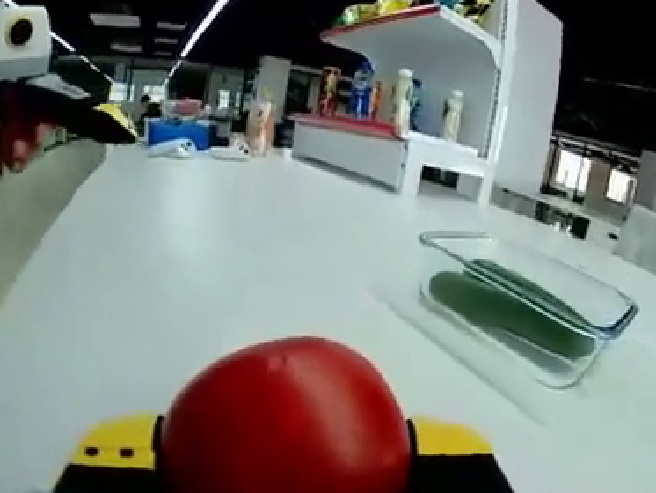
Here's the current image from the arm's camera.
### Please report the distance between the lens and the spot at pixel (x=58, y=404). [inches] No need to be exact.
5 in

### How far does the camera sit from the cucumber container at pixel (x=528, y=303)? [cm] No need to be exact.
25 cm

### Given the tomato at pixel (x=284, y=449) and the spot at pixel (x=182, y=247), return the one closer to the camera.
The tomato at pixel (x=284, y=449)

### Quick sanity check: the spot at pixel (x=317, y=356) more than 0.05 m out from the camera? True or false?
True

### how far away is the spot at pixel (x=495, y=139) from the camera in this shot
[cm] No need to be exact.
111 cm

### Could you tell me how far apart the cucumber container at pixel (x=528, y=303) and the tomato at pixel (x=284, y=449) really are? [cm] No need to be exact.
24 cm

